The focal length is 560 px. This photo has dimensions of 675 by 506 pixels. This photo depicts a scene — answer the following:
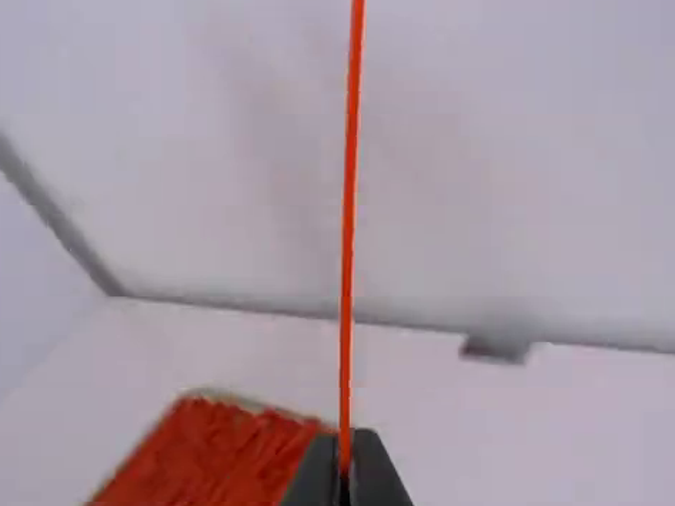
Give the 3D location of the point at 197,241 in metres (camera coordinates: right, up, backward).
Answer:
(-0.188, 0.015, -0.756)

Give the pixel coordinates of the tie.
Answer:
[348, 194]

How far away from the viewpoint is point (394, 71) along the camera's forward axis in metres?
0.432

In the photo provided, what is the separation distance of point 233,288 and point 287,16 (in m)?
0.421

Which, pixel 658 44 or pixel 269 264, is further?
pixel 269 264

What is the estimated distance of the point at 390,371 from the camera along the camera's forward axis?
55.0cm

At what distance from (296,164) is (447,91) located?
0.188m

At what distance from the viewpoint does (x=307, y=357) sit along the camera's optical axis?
624mm

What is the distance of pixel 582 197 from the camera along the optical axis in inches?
16.18

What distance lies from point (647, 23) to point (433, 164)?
0.187 meters

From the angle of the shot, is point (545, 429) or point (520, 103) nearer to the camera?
point (520, 103)

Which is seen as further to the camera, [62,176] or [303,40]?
[62,176]

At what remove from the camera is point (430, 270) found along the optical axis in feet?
1.795

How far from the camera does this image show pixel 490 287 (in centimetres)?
51.6

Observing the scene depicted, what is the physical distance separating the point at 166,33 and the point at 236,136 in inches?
4.57

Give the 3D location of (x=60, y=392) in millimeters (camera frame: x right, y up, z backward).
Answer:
(-395, -200, -799)

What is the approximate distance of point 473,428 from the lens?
454 millimetres

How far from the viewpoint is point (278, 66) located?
0.490 meters
